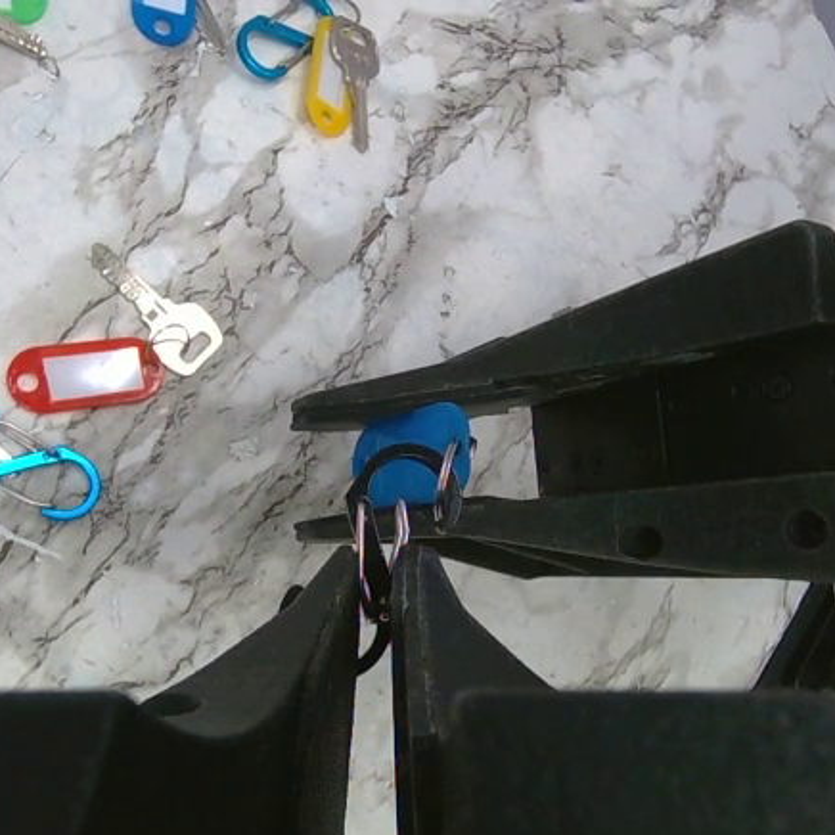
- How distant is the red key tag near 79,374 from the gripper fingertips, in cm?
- 15.1 cm from the fingertips.
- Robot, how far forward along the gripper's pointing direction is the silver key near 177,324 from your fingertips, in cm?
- 12.9 cm ahead.
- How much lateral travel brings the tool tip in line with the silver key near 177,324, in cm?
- Best guess: 7.7 cm to the left.
